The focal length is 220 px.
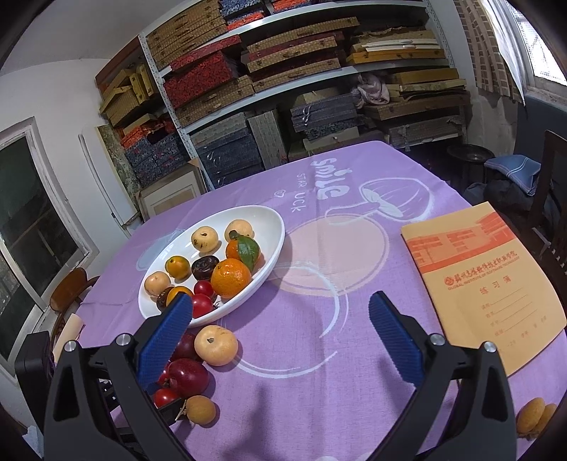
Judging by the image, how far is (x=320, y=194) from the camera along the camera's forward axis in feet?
1.338

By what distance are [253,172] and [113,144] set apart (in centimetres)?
121.6

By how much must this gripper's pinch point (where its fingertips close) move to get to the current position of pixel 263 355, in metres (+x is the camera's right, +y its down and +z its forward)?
(-0.017, 0.080, 0.056)

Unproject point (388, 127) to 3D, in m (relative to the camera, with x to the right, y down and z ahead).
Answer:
(0.628, -0.618, 1.044)

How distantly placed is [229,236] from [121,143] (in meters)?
1.786

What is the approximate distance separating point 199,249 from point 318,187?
261mm

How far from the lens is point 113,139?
1.254 meters

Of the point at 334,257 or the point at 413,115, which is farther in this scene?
the point at 413,115

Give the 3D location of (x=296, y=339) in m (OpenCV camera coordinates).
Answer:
(0.015, 0.100, 0.188)

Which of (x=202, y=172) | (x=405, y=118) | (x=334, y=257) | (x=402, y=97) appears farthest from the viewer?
(x=202, y=172)

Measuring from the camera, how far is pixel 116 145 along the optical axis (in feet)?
4.208

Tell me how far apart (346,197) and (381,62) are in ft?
3.791

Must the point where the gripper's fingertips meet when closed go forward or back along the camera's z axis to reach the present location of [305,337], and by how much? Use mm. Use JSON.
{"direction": "forward", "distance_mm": 58}

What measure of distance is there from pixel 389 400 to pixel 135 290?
0.460m

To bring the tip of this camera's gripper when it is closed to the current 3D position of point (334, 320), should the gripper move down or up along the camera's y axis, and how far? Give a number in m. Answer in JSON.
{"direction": "down", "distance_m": 0.045}

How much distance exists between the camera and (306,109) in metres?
1.129

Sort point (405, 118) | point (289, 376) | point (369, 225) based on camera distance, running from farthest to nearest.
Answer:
1. point (405, 118)
2. point (369, 225)
3. point (289, 376)

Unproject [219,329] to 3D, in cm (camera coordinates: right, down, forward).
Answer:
(-5.9, 9.4, 19.3)

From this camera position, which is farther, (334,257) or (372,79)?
(372,79)

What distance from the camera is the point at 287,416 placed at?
0.128m

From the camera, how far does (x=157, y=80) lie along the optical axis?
3.296 feet

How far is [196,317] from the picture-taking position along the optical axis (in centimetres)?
21.9

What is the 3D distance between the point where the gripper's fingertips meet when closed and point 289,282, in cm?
12.6

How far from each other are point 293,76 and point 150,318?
131.5 cm

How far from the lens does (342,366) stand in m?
0.150

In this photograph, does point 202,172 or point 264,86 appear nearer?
point 264,86

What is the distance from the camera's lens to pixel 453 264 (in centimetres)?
17.2
